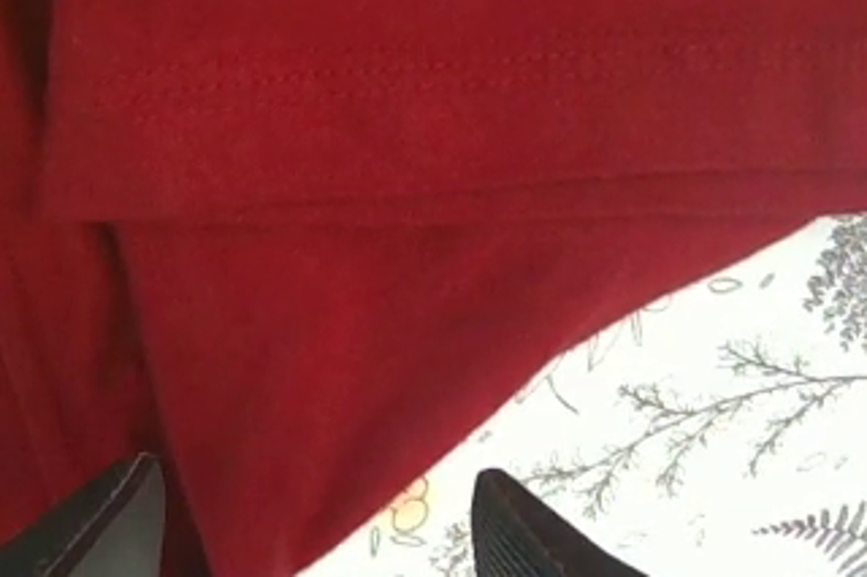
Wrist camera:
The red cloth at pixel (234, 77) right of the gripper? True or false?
false
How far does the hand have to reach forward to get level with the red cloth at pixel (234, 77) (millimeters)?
54 mm
